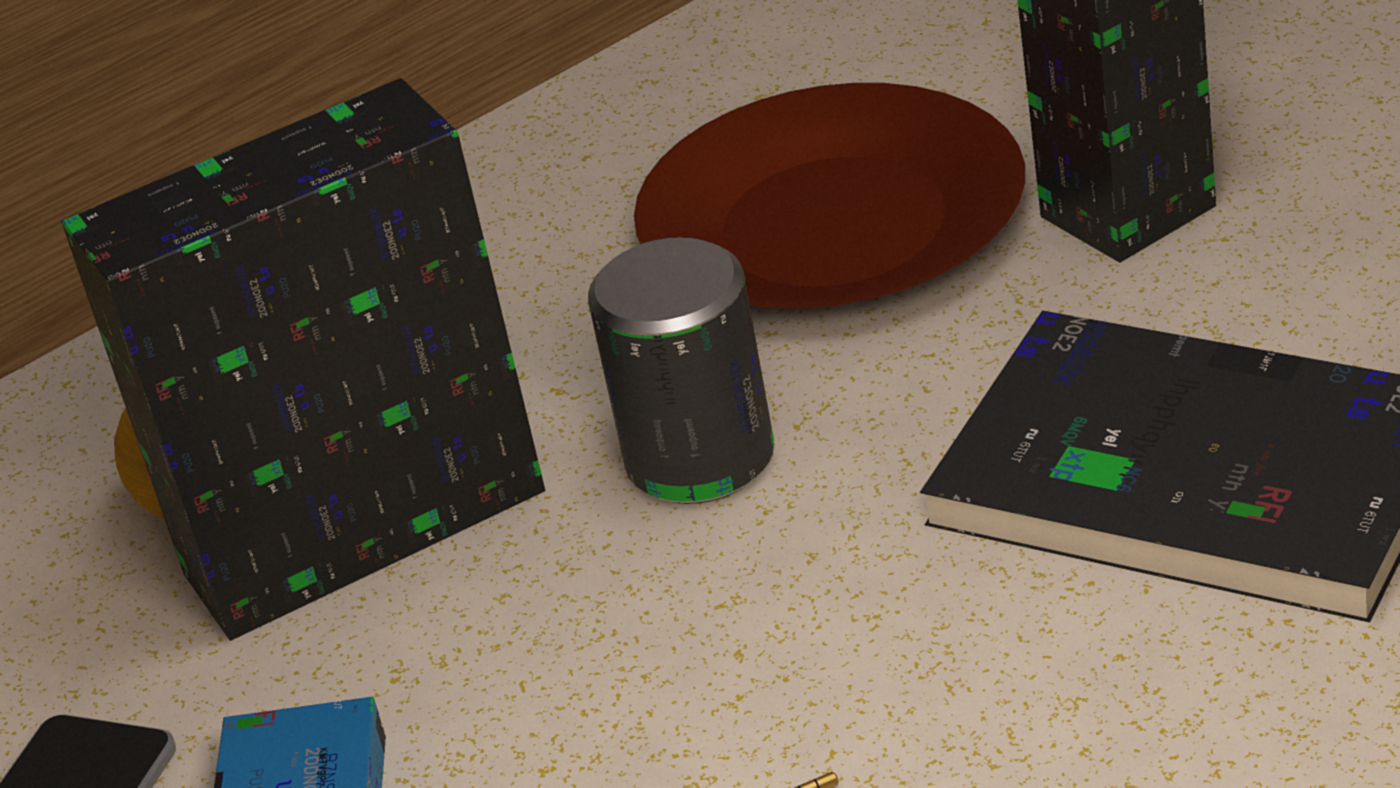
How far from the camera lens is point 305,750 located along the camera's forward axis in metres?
1.313

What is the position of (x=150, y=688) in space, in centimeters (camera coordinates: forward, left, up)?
(140.2, 25.6, -13.7)

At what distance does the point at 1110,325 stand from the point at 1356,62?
0.288 meters

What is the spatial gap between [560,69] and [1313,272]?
83.86 inches

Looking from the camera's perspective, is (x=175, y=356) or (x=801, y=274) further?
(x=801, y=274)

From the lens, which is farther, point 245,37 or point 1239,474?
point 245,37

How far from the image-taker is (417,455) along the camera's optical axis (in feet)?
4.661

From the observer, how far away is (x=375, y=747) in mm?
1322

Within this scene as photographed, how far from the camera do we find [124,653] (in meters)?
1.425

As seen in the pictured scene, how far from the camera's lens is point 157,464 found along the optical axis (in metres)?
1.386

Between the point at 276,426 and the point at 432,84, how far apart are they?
2.248m

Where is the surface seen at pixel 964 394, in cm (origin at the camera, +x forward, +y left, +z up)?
(148.0, -13.0, 0.0)

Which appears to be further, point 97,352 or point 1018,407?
point 97,352

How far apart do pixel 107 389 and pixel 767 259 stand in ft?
1.172

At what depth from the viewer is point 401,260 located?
1362 mm

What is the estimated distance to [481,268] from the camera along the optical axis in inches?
54.59

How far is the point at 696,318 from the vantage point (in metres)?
1.380

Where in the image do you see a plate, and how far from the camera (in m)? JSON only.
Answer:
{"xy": [838, 190], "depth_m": 1.631}

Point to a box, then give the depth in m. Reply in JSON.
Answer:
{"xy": [311, 353], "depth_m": 1.362}
